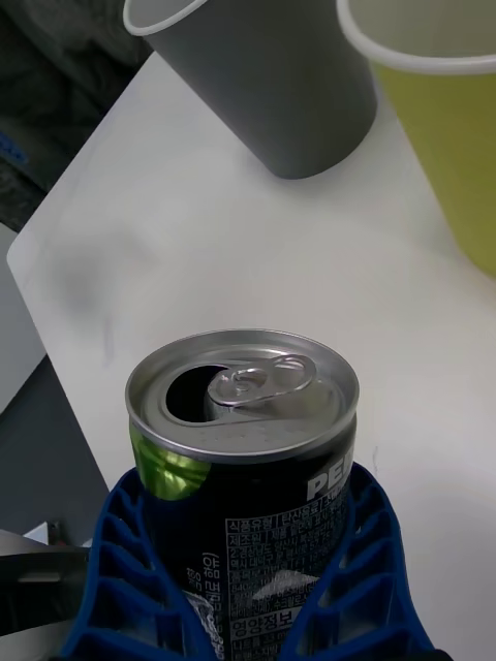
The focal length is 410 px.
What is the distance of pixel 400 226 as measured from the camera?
15.62 inches

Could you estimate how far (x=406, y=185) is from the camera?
41.0 centimetres

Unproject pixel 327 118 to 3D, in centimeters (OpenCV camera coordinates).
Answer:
(8.7, -22.4, 42.0)

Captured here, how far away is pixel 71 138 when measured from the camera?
99.7 cm

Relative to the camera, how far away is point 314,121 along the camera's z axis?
0.418 meters

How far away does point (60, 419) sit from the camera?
6.100ft

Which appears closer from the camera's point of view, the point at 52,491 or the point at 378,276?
the point at 378,276

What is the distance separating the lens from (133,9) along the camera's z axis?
38.3 cm

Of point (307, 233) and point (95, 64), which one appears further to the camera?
point (95, 64)

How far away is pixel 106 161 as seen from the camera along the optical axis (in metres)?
0.819

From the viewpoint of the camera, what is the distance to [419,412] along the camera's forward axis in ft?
1.073

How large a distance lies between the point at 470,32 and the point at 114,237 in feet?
1.835

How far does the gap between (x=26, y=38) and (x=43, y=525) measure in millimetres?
1641

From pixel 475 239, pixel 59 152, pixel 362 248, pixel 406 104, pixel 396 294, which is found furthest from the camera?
pixel 59 152

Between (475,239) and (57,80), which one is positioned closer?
(475,239)

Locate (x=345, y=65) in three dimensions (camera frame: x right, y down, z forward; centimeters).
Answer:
(10.0, -26.2, 39.2)

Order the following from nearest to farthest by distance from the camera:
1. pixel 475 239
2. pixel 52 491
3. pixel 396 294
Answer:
pixel 475 239
pixel 396 294
pixel 52 491

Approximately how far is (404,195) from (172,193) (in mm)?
370

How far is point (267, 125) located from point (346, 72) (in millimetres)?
91

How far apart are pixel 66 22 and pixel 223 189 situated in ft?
1.965

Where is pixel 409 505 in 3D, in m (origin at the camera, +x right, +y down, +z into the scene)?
(0.126, 0.131, 0.306)

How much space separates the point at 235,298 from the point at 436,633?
0.353 metres

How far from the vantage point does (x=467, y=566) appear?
0.274m
